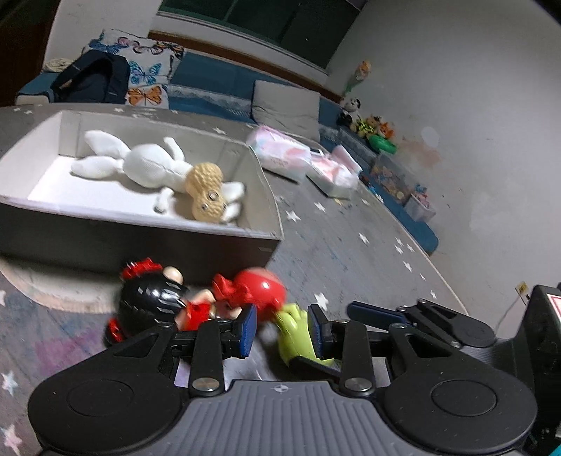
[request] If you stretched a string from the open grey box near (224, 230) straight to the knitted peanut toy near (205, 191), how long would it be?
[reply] I get 8.6 cm.
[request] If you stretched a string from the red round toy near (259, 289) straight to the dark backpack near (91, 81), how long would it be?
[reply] I get 130.6 cm.
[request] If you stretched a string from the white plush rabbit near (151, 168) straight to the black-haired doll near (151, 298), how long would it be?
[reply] I get 17.5 cm.
